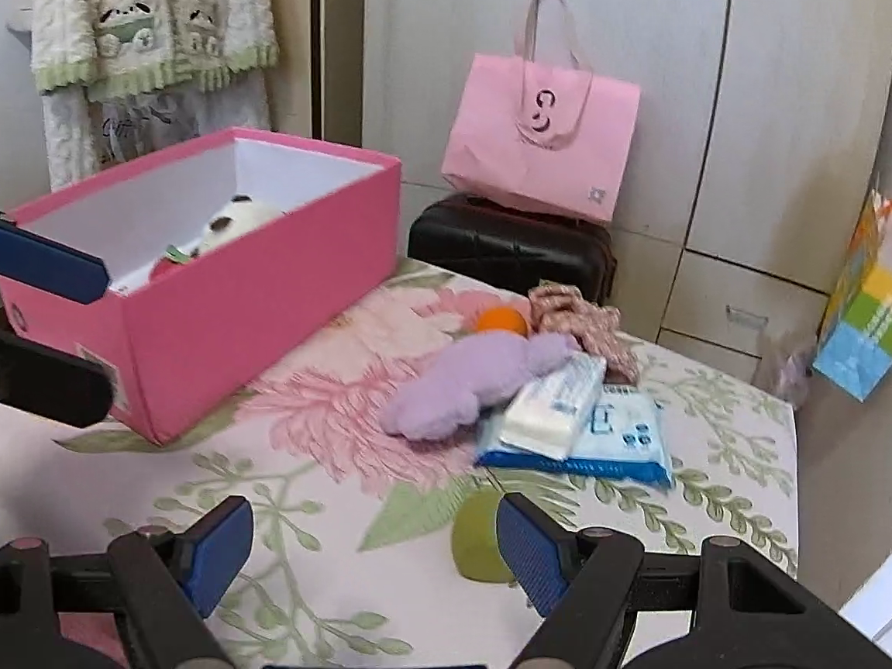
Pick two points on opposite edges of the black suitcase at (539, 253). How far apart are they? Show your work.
Real size ≈ 36.8 cm
Edges: (413, 225), (615, 271)
Size in pixels = sqrt((615 - 413)^2 + (271 - 225)^2) = 207 px
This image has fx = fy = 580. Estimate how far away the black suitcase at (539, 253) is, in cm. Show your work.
Distance from the camera = focal length * real size / size in pixels = 580 * 36.8 / 207 = 103.1 cm
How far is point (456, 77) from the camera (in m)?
1.013
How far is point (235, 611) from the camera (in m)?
0.256
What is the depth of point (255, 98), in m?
1.279
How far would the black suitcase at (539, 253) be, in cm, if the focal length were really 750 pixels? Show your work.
Distance from the camera = focal length * real size / size in pixels = 750 * 36.8 / 207 = 133.3 cm
